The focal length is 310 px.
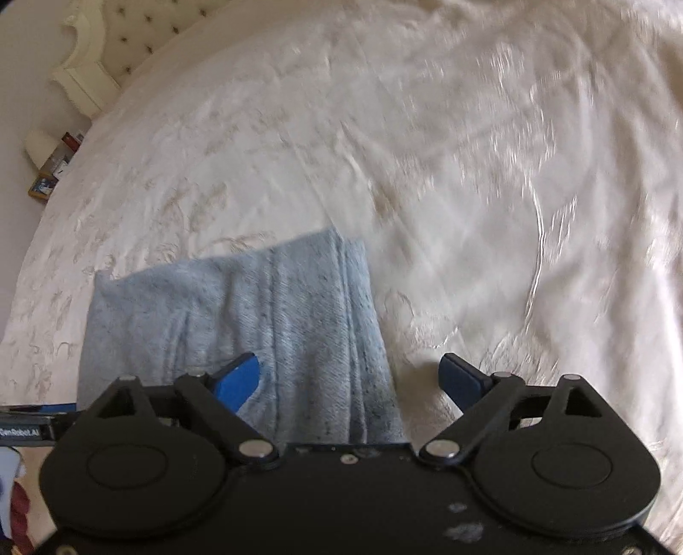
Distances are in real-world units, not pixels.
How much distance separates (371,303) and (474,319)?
54 mm

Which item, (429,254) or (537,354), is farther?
(429,254)

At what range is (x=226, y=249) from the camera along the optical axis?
0.23 metres

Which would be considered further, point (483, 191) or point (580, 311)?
point (483, 191)

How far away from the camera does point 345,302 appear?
16.9 cm

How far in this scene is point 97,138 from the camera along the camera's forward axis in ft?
2.85

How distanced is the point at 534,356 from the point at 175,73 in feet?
4.04

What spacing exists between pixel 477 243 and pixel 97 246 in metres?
0.47

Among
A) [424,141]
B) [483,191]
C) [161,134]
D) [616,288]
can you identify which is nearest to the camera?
[616,288]

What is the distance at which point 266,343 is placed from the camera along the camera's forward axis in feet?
0.56

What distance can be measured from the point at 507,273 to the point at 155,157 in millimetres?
506

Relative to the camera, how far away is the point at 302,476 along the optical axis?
49 mm

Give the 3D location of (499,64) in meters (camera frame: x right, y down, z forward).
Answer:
(0.142, -0.202, 0.225)

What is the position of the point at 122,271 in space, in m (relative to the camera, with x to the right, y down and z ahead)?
(-0.247, -0.007, 0.283)

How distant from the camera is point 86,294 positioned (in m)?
0.30

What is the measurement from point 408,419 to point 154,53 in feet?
5.87

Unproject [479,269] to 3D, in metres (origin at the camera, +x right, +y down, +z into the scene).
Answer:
(0.068, -0.005, 0.156)

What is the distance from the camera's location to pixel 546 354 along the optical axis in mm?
123

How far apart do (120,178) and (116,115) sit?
2.872 ft

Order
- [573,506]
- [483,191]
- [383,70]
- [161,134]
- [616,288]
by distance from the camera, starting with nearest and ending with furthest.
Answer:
1. [573,506]
2. [616,288]
3. [483,191]
4. [383,70]
5. [161,134]

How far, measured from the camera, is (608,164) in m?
0.15

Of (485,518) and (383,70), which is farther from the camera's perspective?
(383,70)

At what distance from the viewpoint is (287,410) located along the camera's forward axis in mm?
151
